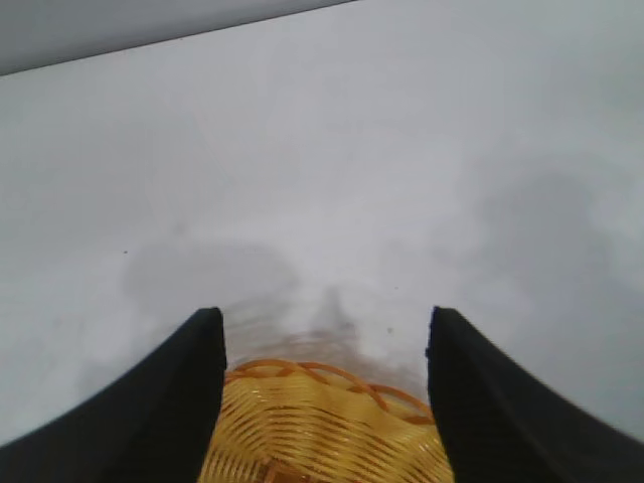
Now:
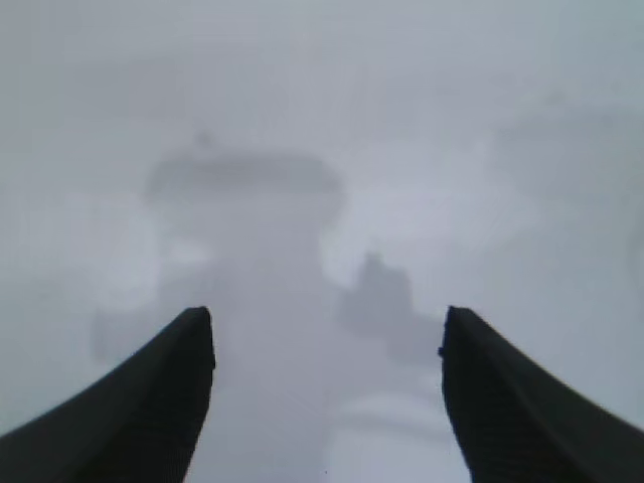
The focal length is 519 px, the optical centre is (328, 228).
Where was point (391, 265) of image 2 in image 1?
out of view
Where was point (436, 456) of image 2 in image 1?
out of view
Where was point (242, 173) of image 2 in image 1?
out of view
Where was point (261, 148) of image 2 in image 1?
out of view
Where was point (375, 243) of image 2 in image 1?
out of view
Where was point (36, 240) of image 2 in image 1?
out of view
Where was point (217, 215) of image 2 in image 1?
out of view
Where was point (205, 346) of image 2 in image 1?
on the gripper
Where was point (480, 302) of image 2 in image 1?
out of view
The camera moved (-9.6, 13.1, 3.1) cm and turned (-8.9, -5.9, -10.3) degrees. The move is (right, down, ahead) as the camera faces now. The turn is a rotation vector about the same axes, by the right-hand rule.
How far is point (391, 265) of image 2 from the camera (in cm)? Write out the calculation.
In image 1: out of view, so can't triangulate
Depth ≈ 24.2 cm
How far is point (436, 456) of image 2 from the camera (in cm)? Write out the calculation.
In image 1: out of view, so can't triangulate
Depth ≈ 24.0 cm
